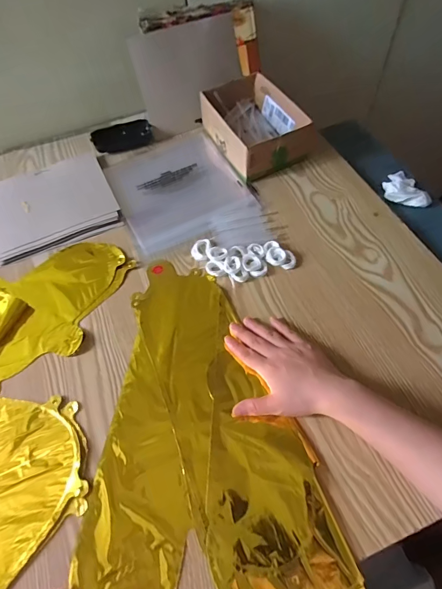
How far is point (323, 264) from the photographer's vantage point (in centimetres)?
53.0

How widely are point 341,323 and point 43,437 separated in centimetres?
39.0

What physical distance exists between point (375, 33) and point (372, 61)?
6.1cm

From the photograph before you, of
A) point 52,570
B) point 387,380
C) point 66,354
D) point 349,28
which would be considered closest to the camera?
point 52,570

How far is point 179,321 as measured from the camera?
0.49 meters

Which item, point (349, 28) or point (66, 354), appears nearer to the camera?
point (66, 354)

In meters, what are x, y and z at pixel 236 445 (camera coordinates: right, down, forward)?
(0.017, 0.168, 0.401)

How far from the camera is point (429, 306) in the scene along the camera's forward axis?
1.578 feet

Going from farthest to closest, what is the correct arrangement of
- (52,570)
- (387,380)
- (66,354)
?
(66,354)
(387,380)
(52,570)

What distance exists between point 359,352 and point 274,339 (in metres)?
0.11

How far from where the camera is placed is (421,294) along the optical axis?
0.49 meters

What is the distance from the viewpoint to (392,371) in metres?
0.44

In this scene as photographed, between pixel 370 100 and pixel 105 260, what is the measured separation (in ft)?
2.76

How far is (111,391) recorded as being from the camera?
1.468 feet

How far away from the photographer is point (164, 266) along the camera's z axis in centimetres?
54.4

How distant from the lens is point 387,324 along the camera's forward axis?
47.1 centimetres

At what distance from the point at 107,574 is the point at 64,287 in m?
0.36

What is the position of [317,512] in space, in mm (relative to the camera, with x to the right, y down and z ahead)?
(97, 221, 364)

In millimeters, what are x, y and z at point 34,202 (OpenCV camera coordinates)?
(-322, -159, 624)

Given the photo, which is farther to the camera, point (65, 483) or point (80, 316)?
point (80, 316)

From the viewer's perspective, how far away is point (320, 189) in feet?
1.99

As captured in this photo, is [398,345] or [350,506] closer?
[350,506]

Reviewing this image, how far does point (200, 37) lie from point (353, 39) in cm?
41.6
